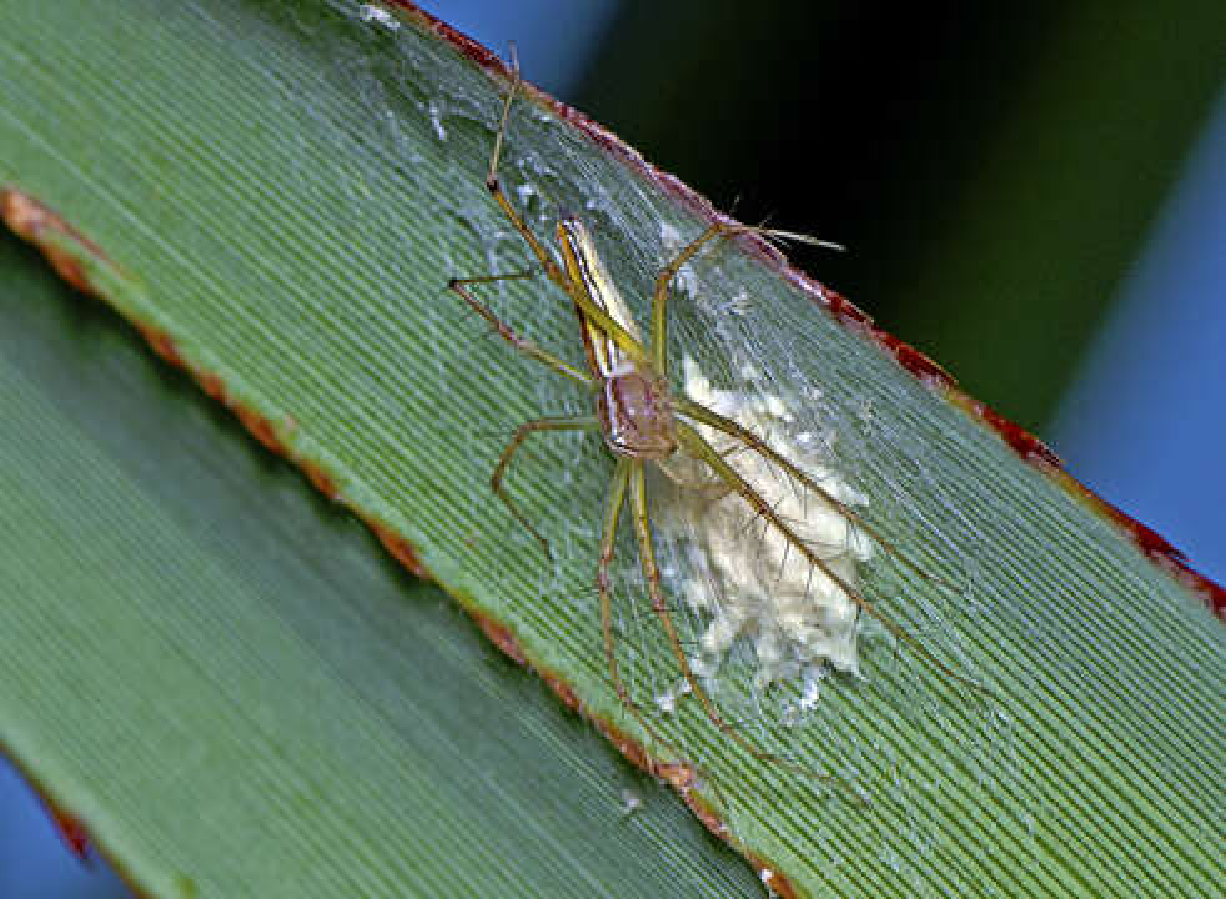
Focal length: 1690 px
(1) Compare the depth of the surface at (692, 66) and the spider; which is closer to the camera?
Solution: the spider
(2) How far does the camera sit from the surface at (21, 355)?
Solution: approximately 2.2 inches
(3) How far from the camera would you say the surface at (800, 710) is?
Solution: approximately 2.4 inches
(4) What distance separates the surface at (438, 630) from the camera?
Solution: approximately 2.3 inches
